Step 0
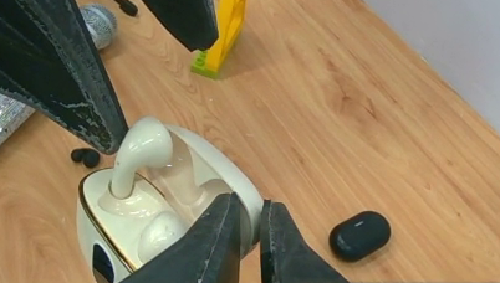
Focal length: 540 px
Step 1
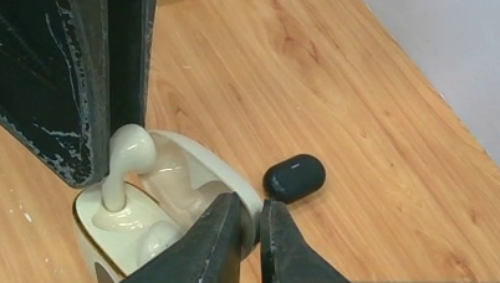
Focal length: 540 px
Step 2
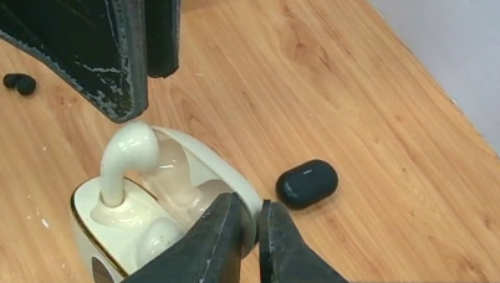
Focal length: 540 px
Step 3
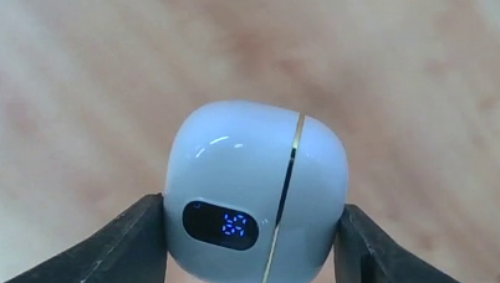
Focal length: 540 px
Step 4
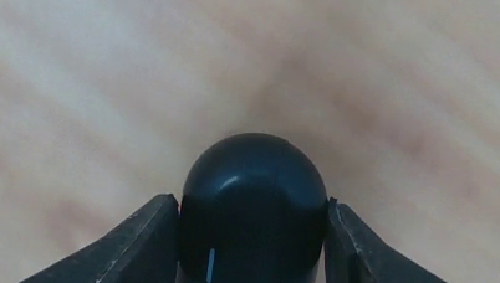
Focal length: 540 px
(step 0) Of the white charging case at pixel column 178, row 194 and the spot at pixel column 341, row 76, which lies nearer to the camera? The white charging case at pixel column 178, row 194.
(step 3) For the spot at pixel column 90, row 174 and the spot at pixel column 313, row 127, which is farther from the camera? The spot at pixel column 90, row 174.
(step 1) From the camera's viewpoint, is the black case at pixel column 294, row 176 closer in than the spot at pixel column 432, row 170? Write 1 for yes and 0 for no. 1
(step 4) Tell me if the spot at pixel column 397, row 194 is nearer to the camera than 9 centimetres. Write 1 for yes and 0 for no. 0
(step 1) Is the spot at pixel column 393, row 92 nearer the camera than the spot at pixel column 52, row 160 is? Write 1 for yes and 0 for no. 0
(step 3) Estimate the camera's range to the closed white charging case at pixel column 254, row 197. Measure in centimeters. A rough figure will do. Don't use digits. Thirteen centimetres.
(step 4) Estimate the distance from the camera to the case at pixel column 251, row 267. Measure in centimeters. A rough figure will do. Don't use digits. Thirteen centimetres.
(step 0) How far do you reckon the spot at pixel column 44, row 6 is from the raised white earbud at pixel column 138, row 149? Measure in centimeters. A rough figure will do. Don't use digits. Four centimetres.
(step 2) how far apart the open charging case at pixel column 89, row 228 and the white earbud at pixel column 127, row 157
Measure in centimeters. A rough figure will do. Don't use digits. Two centimetres.
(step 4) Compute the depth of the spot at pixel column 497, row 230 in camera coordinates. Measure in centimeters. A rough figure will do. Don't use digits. Sixteen centimetres.
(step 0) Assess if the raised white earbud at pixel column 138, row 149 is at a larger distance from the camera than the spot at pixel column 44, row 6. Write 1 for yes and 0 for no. 1
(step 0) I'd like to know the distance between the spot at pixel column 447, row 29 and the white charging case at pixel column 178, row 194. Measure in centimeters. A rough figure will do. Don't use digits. Sixty-one centimetres.
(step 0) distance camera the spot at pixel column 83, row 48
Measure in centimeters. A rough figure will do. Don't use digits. Fourteen centimetres.
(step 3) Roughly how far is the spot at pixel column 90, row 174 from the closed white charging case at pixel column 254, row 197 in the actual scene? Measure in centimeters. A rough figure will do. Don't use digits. Sixteen centimetres.
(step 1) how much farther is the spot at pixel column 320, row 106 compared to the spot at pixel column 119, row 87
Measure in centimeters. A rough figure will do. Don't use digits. Forty-three centimetres.
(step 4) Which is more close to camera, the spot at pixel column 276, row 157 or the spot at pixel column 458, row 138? The spot at pixel column 276, row 157.
